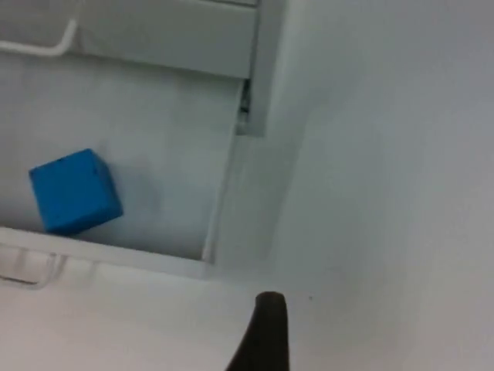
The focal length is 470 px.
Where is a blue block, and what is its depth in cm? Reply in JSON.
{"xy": [74, 188], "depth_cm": 37.4}
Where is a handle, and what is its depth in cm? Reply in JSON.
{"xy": [21, 284], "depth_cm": 39.6}
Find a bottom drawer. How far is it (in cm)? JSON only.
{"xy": [160, 124], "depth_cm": 44.6}
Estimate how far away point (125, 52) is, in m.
0.350
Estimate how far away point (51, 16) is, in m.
0.323
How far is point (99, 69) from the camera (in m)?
0.462
